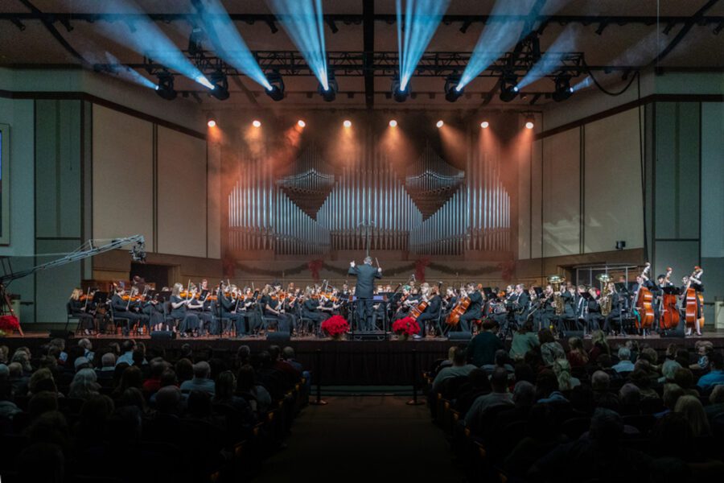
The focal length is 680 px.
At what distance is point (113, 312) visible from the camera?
1341cm

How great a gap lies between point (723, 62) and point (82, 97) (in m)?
14.7

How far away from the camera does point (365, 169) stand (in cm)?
1991

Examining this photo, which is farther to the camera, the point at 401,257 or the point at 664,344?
the point at 401,257

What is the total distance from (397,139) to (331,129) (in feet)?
6.45

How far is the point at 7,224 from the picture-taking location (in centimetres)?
1540

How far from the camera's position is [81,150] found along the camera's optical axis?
1556cm

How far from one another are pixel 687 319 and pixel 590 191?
17.6 ft

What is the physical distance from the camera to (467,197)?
19438 millimetres

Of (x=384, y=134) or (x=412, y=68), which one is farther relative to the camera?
(x=384, y=134)

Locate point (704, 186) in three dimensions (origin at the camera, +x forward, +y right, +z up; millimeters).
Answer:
(15602, 7847, 1263)

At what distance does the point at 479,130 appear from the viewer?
19.8 m

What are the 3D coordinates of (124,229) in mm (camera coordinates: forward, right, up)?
(16594, -5796, 284)

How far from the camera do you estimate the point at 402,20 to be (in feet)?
43.4

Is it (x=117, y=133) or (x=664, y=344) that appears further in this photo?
(x=117, y=133)

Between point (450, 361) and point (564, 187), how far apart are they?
11.7 metres

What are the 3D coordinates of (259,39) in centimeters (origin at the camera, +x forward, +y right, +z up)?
(1452, -219, 430)

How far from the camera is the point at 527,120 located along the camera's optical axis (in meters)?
19.3

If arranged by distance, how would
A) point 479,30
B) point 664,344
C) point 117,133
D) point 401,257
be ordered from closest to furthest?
point 664,344, point 479,30, point 117,133, point 401,257

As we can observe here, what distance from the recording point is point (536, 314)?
13.2 metres

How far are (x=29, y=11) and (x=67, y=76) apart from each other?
111 inches

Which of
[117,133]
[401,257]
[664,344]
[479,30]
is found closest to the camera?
[664,344]

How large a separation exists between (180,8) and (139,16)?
91 cm
